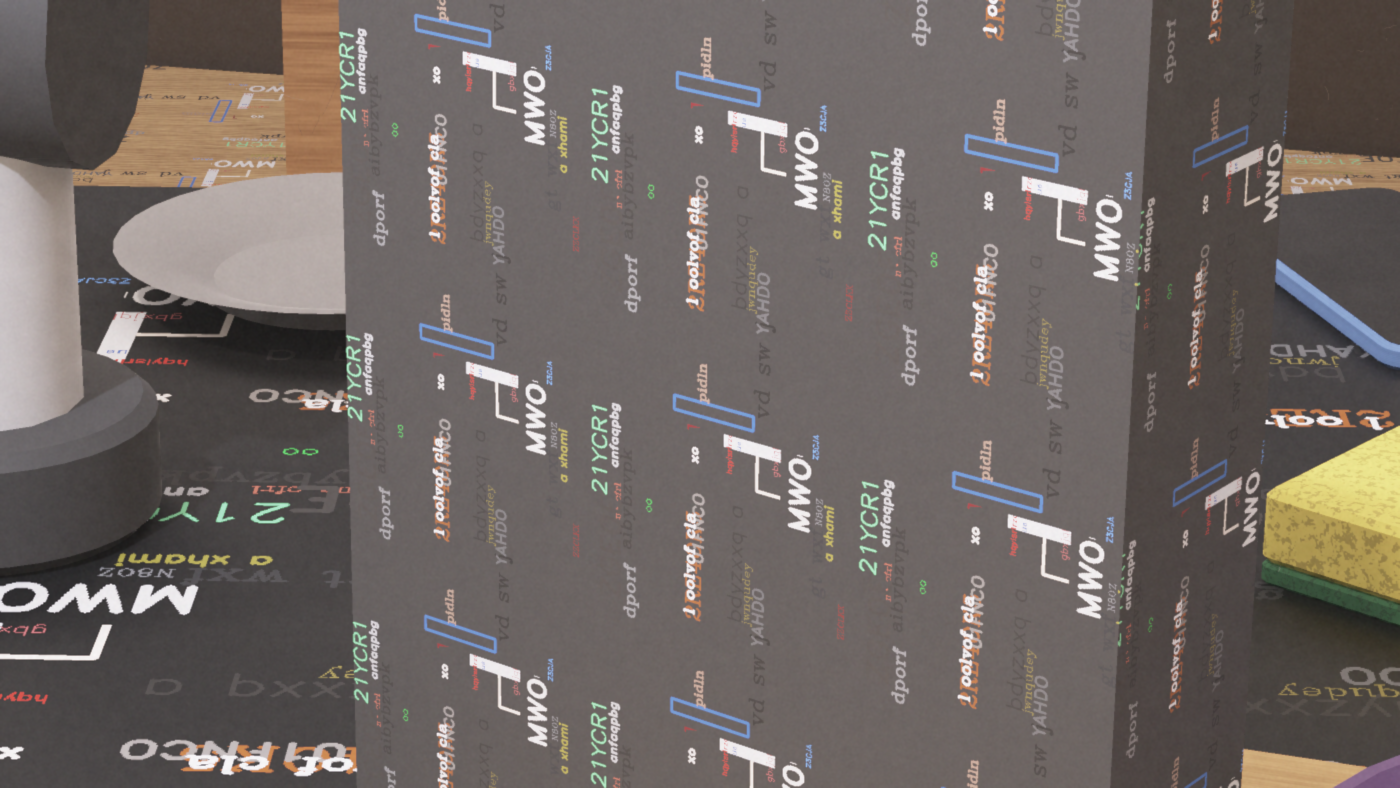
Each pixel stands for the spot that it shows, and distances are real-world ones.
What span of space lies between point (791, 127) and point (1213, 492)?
0.11 metres

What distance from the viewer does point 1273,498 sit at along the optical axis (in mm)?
1022

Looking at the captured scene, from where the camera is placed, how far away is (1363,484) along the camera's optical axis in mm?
1027

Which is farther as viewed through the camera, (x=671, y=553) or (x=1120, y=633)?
(x=671, y=553)

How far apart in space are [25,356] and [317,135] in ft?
7.39

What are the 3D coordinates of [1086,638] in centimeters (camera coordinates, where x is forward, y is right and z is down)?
(71.1, 7.2, 4.5)

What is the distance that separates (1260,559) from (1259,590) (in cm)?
2.1

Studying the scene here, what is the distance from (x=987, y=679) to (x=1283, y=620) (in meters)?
0.30

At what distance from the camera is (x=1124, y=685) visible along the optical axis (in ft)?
2.34

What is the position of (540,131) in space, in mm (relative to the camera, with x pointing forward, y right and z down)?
(758, -32, -52)

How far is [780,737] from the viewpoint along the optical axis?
0.77 m

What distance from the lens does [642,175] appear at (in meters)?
0.74

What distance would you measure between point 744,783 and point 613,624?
42 millimetres

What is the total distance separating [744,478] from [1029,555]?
0.07m

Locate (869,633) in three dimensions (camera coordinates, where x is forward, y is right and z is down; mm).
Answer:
(743, 33, 46)

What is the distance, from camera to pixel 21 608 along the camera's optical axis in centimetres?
100.8

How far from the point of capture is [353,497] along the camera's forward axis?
82.0 centimetres

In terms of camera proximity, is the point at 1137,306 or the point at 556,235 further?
the point at 556,235

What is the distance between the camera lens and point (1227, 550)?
73.6cm

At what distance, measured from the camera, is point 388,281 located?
795 millimetres
